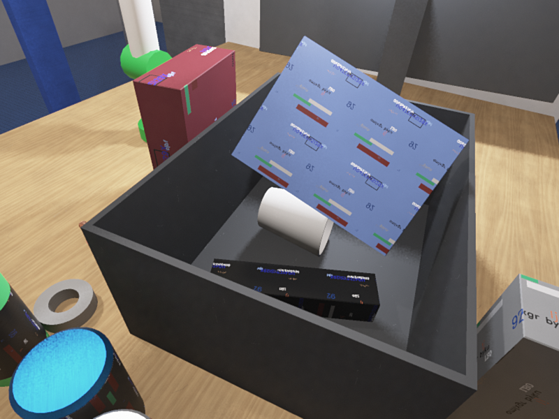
In this image, the depth of the monitor at 429,40 is roughly 66.5 centimeters.
Judging by eye, the cup at 294,221 is 44.7 centimeters from the camera.
Checking the surface at 0,322 against the box at 308,288, the farther from the camera turns out to be the box at 308,288.
Taking depth into account, the monitor at 429,40 and the cup at 294,221 are 48.9 centimeters apart.
From the lens, the surface at 413,309 is about 42.6 centimeters away.
